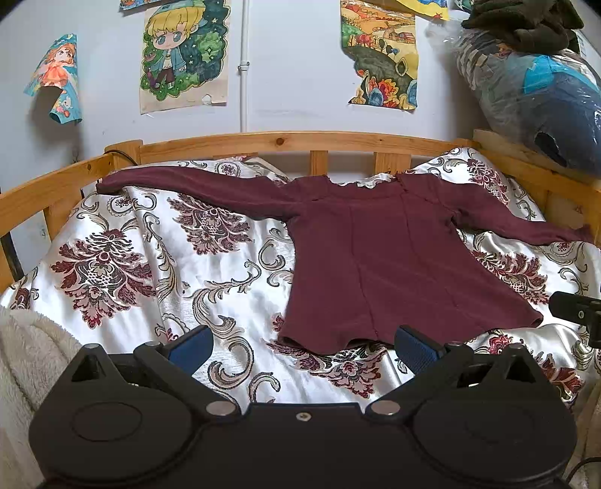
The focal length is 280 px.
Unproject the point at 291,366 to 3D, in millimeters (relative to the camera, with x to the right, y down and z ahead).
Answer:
(-14, 107, 277)

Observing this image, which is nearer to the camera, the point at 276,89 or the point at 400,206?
the point at 400,206

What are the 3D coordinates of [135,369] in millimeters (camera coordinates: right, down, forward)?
(-58, 37, 80)

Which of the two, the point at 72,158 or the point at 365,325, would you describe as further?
the point at 72,158

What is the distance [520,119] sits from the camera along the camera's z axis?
1.643 ft

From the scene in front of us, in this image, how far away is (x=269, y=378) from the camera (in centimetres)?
25.3

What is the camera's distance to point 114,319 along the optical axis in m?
0.248

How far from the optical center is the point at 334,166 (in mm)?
762

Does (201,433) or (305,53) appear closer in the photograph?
(201,433)

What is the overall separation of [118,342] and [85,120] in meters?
0.766

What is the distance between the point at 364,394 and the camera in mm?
250

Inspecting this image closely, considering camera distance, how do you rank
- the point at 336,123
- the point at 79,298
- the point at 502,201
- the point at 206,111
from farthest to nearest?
1. the point at 336,123
2. the point at 206,111
3. the point at 502,201
4. the point at 79,298

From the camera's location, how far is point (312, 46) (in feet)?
2.074

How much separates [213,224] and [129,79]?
1.832 feet

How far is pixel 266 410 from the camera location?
6.1 centimetres

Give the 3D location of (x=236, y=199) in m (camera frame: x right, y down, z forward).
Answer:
(-0.136, -0.124, 0.546)

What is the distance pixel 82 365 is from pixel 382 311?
1.086ft

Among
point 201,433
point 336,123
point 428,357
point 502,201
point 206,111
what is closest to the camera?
point 201,433

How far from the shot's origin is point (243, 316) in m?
0.350

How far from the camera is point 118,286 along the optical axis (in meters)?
0.288

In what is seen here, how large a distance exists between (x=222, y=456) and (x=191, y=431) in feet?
0.033

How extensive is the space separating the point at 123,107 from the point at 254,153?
0.423 metres

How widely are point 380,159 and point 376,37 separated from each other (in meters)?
0.402
